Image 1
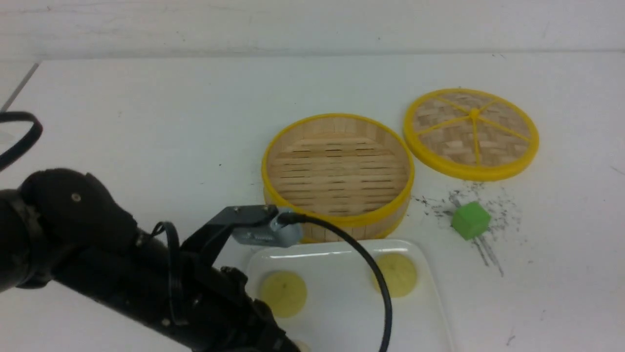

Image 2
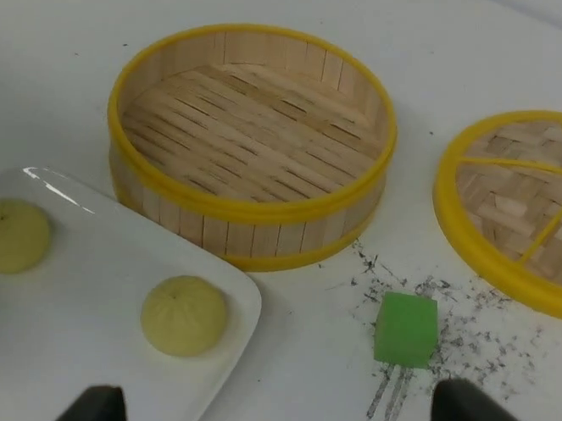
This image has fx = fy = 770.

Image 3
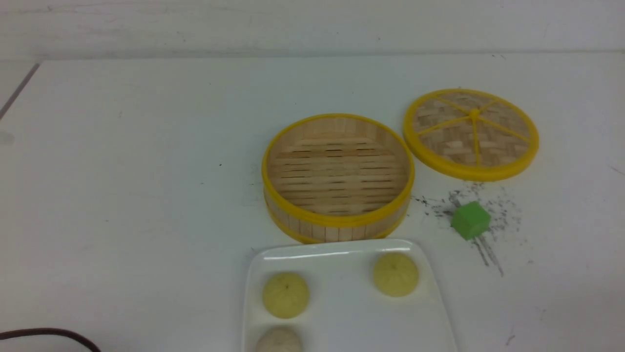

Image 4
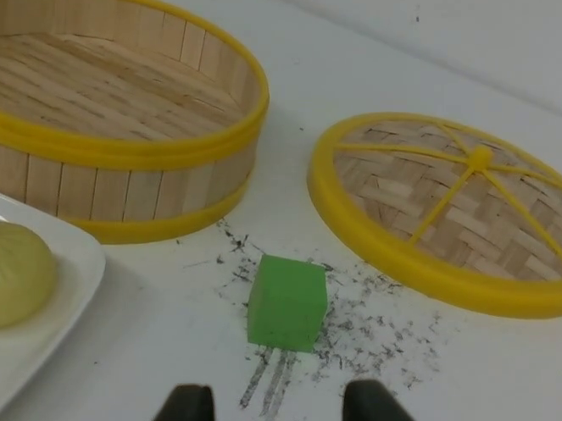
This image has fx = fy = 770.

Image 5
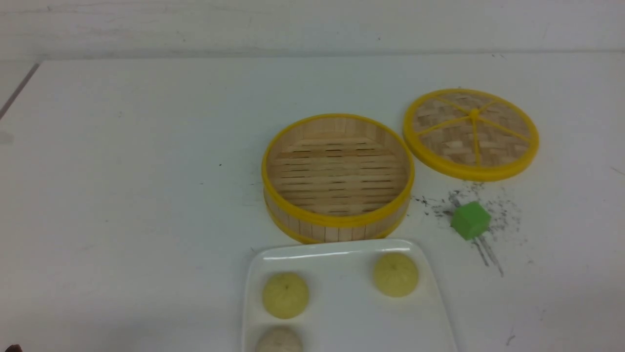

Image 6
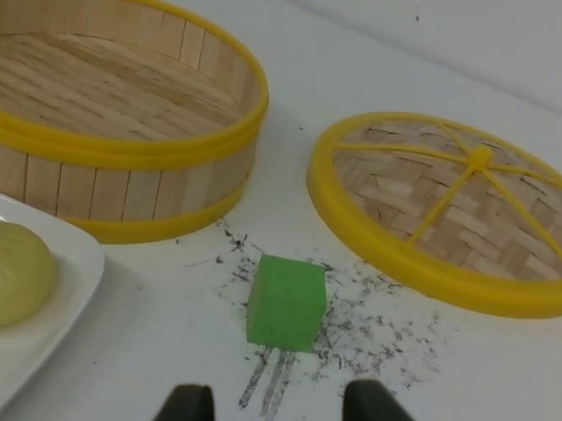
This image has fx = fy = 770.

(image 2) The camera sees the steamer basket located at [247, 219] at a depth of 21 in.
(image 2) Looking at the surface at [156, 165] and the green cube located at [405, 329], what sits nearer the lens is the green cube located at [405, 329].
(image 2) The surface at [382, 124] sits 24 in from the camera.
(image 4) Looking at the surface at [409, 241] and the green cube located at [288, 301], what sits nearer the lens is the green cube located at [288, 301].
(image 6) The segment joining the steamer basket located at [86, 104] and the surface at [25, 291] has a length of 7 in.
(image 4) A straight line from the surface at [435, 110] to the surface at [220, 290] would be 14 in long.
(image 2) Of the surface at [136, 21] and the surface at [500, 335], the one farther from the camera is the surface at [136, 21].
